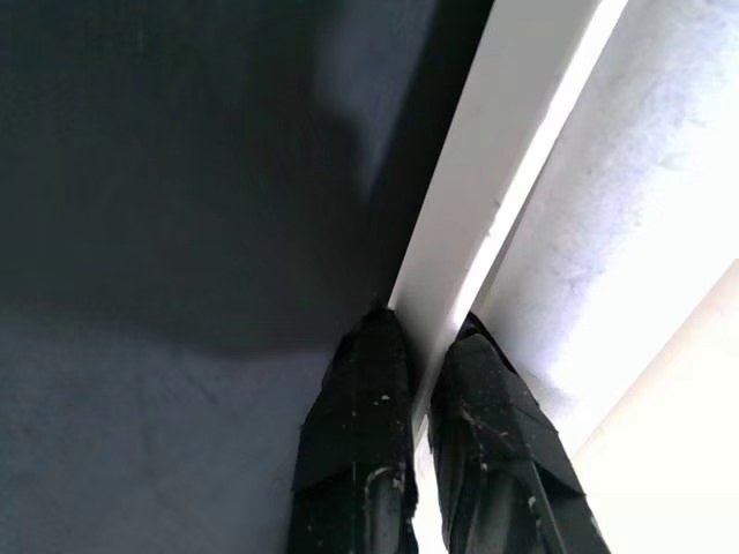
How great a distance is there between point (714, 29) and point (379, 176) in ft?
0.197

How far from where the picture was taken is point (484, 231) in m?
0.067

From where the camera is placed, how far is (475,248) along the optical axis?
0.223 ft

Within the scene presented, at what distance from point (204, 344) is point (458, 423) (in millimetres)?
74

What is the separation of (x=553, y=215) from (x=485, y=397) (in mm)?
39

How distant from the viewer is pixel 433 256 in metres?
0.077

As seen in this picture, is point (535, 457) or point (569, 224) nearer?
point (535, 457)

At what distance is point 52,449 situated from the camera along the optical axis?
12.3 centimetres

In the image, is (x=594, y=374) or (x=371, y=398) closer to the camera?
(x=371, y=398)

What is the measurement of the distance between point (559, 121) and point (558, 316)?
3.9cm

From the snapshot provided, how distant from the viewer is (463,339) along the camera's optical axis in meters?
0.075

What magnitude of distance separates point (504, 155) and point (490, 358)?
0.099 feet

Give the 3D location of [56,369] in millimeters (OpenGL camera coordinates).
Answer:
(-75, -24, -111)

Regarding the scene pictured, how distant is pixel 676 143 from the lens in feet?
0.234

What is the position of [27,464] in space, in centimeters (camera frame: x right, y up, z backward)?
(-9.0, -5.1, -12.2)

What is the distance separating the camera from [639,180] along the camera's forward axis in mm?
74

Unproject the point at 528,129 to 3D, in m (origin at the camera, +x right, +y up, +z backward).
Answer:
(0.021, 0.019, -0.062)

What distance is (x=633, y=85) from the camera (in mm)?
72

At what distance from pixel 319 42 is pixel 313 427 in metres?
0.067

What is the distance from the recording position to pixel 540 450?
6.1cm
